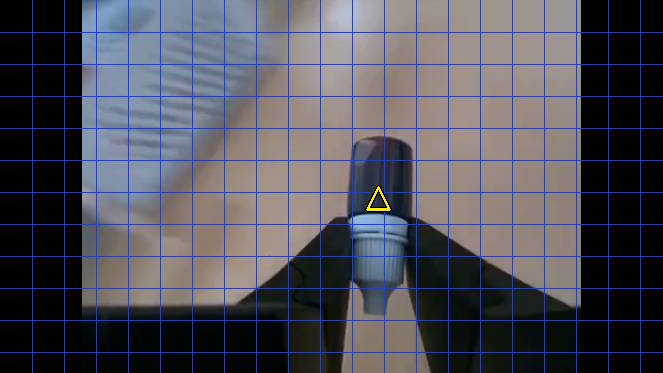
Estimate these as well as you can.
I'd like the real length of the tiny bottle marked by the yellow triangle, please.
1.9 in
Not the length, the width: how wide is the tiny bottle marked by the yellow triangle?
0.6 in
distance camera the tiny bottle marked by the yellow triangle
3.8 in
